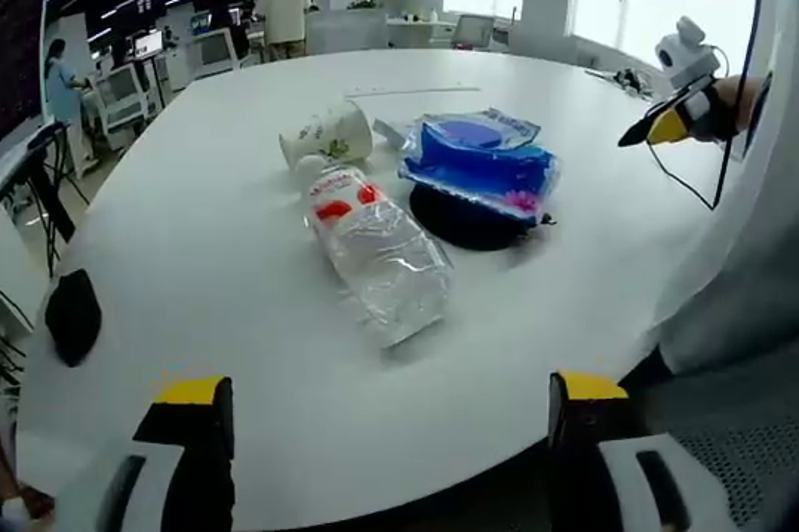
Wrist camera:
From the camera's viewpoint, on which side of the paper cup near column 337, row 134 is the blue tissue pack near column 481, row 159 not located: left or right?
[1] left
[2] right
[1]
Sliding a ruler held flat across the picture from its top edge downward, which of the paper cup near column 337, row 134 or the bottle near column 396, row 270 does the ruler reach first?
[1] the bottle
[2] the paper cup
[2]
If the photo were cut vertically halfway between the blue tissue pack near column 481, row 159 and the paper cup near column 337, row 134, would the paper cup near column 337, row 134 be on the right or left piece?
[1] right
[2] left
[2]
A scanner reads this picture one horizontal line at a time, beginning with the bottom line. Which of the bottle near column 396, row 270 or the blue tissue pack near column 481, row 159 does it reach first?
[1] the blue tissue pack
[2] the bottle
[2]
